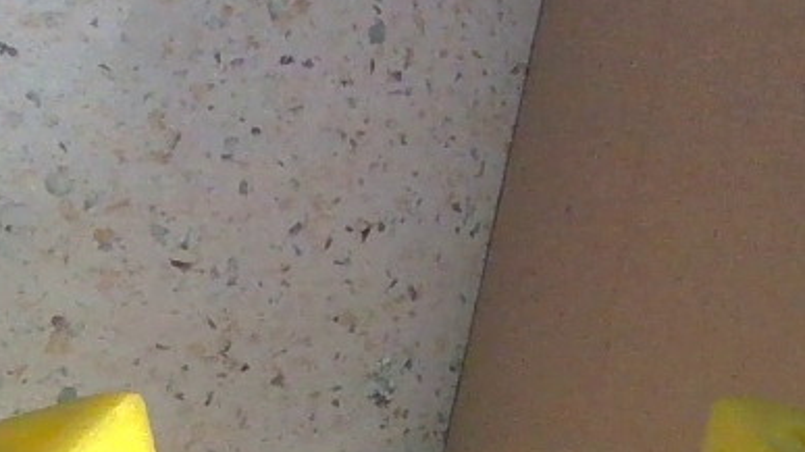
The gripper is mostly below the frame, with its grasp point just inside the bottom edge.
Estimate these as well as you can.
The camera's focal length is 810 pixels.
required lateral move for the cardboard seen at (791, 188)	Right.
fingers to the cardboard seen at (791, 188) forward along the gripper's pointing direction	5.2 centimeters.
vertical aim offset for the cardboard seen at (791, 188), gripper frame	Up: 0.3 centimeters.
